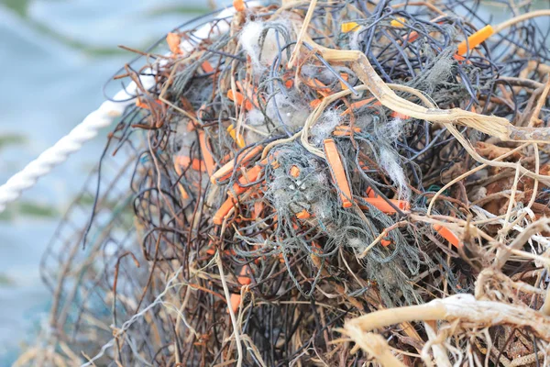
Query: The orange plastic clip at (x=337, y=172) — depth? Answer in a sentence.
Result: From the lens, the orange plastic clip at (x=337, y=172) is about 49.0 centimeters away.
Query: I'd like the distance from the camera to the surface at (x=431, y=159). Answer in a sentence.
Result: The photo places the surface at (x=431, y=159) at a depth of 56.6 centimeters.
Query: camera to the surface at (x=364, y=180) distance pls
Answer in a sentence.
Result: The camera sees the surface at (x=364, y=180) at a depth of 51.6 centimeters.
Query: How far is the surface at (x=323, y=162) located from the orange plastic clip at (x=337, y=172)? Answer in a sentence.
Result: In the real scene, the surface at (x=323, y=162) and the orange plastic clip at (x=337, y=172) are separated by 1.9 centimeters, point to point.
